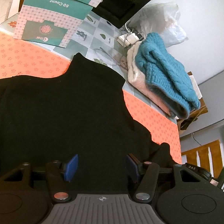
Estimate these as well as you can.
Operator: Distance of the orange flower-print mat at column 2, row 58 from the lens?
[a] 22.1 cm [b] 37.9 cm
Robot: a
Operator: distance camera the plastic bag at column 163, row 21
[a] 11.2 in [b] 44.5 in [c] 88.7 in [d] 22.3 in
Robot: d
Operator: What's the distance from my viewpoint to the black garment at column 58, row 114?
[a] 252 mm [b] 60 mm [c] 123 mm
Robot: a
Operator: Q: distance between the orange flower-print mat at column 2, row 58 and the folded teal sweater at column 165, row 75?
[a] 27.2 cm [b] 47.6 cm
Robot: b
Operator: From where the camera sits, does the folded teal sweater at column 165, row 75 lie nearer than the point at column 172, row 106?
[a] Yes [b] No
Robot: a
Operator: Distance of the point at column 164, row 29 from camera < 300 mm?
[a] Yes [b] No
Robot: b
